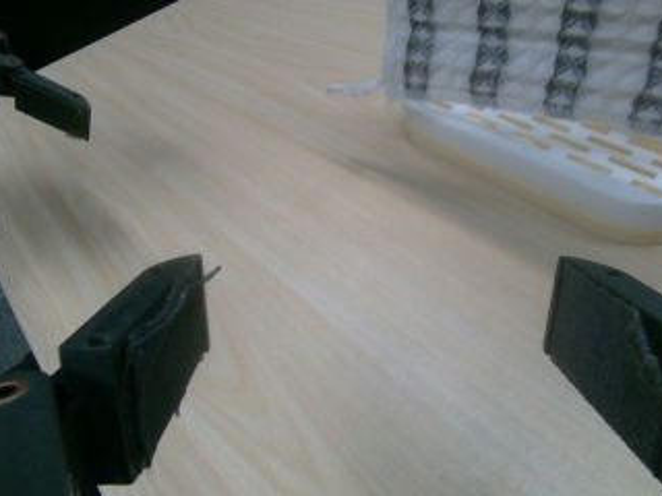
Tell me the distance from the camera to point <332, 366>. [mm] Answer in JSON. Answer: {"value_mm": 186}
Let me check the distance from point <636, 385> to point <294, 104>. [mm] Answer in JSON. Answer: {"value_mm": 292}
which is deeper point <294, 104> or point <439, 149>
Answer in JSON. Answer: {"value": "point <294, 104>"}
What's the camera's distance to point <621, 472>? [mm] Answer in JSON. Answer: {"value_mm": 143}
Hey, which is nearer the camera, point <512, 461> or point <220, 370>? Answer in JSON. Answer: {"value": "point <512, 461>"}
